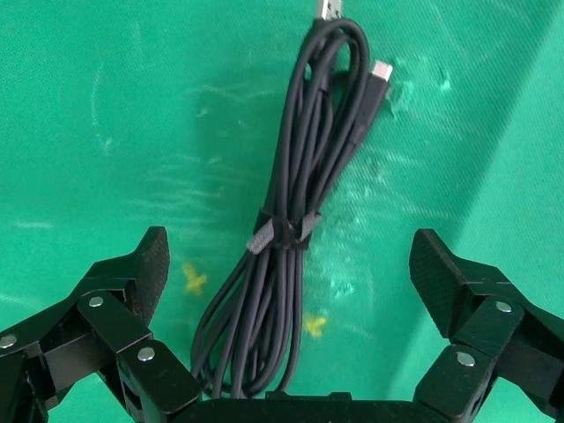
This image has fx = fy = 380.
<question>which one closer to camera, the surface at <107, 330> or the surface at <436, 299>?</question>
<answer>The surface at <107, 330></answer>
